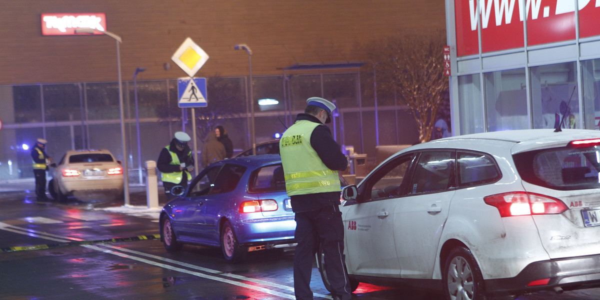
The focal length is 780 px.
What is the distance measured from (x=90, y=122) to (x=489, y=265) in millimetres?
32093

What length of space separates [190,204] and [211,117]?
71.5ft

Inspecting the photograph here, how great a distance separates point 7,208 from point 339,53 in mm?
18994

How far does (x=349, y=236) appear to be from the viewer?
7449 millimetres

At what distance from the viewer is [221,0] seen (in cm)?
3581

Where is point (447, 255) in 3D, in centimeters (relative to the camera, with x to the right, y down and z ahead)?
(116, 83, 614)

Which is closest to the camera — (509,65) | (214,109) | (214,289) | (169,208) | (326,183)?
(326,183)

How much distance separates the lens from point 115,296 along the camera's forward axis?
8.14 metres

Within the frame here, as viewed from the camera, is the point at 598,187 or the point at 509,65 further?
the point at 509,65

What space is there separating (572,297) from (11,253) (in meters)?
8.94

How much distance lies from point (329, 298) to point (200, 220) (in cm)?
400

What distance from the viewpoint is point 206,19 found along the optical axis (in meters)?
35.7

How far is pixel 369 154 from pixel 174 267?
95.2 ft

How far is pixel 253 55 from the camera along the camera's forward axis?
119 ft

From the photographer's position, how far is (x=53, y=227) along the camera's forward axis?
643 inches

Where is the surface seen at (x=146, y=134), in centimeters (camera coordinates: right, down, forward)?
(-716, -74, 3638)

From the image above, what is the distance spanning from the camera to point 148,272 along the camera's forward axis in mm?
9891

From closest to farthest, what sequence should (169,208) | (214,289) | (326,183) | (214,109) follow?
1. (326,183)
2. (214,289)
3. (169,208)
4. (214,109)

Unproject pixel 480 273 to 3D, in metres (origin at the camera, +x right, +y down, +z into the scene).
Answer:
(1.33, 0.90, 5.71)

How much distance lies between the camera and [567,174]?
5715mm

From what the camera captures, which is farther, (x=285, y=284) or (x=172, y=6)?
(x=172, y=6)

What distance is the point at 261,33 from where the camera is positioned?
3625 centimetres

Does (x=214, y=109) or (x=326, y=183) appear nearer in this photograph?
(x=326, y=183)
